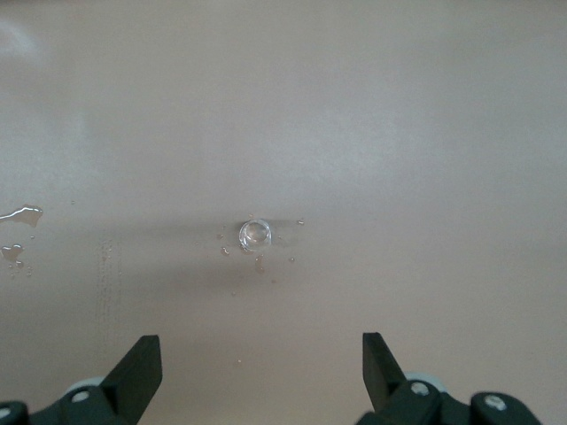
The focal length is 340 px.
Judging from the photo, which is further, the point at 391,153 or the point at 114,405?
the point at 391,153

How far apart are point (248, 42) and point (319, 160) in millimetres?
239

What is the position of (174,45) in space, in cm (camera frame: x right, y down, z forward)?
(-19.2, -29.0, 58.7)

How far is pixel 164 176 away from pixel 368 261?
0.400 metres

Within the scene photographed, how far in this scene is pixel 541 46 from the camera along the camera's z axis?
603 mm

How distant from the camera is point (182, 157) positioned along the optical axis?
1.981ft

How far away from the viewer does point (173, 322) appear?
0.630 meters

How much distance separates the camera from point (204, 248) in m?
0.619

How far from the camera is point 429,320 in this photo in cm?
64.4

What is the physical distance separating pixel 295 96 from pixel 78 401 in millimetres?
570

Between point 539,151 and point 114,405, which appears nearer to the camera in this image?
point 114,405

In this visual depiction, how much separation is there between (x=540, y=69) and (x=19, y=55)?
2.986 ft

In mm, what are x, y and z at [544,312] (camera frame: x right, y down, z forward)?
(493, 187, 646)

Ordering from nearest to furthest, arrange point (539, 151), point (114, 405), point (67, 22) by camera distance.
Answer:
point (114, 405)
point (67, 22)
point (539, 151)

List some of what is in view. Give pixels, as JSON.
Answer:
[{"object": "small clear glass", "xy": [256, 234]}]

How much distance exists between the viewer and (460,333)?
2.123ft

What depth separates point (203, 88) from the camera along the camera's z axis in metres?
0.594

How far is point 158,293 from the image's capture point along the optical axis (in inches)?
24.58
